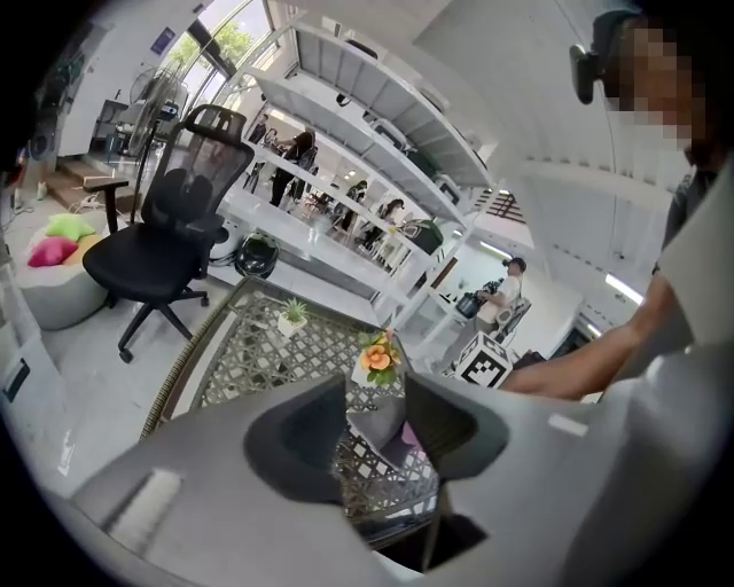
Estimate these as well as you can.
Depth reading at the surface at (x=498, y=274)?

~4.77 m.

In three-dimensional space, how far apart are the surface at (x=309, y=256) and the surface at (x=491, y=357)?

~1.77 m.

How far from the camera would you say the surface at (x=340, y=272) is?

~1.92 m.

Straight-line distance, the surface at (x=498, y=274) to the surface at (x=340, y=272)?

~5.25 m.

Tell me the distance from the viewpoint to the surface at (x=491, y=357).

~0.22 m.

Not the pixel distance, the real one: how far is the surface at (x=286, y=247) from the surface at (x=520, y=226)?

~5.30 m.

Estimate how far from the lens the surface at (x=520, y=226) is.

~3.53 m.

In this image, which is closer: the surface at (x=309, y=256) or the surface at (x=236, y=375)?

The surface at (x=236, y=375).

